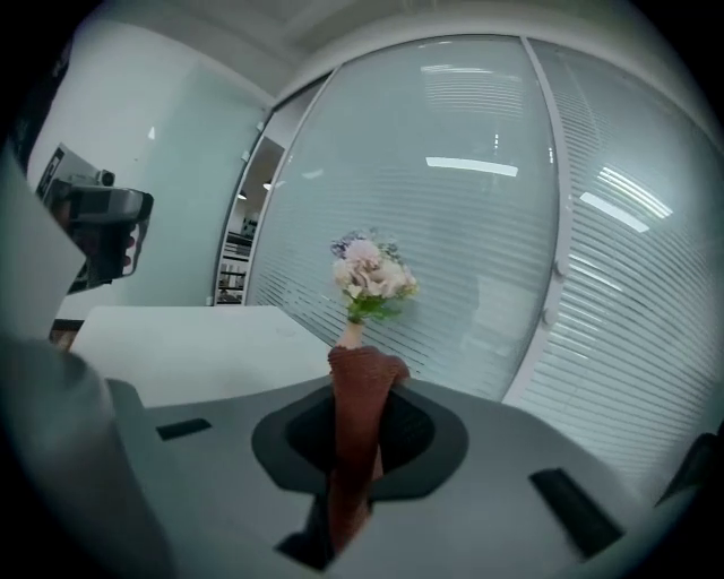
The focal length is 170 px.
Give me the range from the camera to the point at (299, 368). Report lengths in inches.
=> Looks like 13.6 inches.
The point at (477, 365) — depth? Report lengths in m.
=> Depth: 0.308 meters.
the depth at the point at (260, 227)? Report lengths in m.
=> Approximately 0.776 meters.
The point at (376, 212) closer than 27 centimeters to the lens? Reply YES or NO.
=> NO.
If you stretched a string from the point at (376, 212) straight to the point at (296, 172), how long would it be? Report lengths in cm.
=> The distance is about 51.8 centimeters.
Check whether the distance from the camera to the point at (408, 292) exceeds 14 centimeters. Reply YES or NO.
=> YES.
